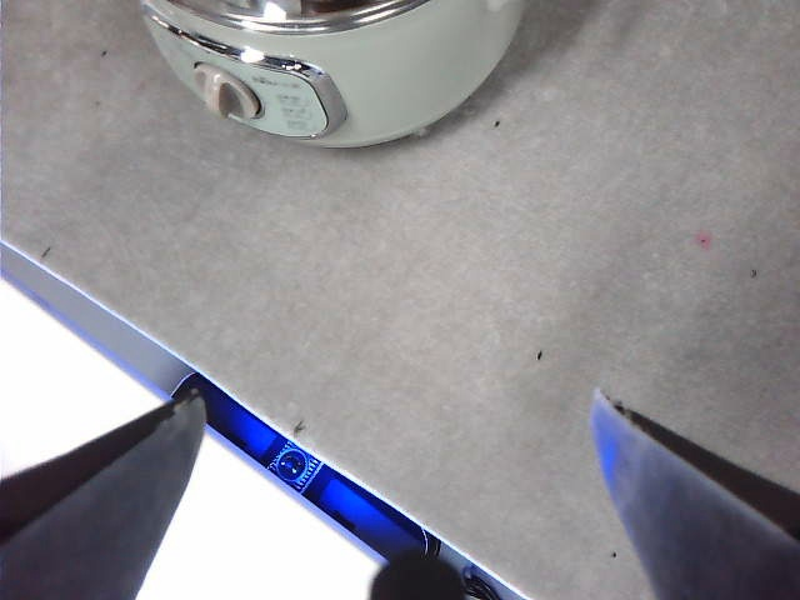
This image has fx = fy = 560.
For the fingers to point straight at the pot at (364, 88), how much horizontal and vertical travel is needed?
The alignment correction needed for the pot in the gripper's own frame is 26 mm left and 67 mm up.

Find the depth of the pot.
The depth of the pot is 317 mm.

